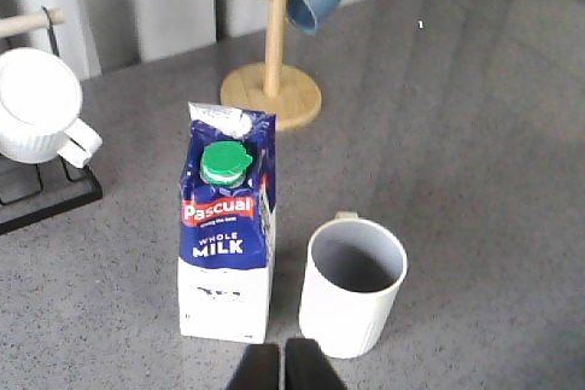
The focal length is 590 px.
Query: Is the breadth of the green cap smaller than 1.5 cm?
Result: Nope.
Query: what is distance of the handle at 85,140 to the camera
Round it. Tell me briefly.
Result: 53 cm, roughly.
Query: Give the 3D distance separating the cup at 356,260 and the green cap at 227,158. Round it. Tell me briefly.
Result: That's roughly 18 cm.
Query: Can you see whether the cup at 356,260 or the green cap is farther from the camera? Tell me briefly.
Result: It would be the cup.
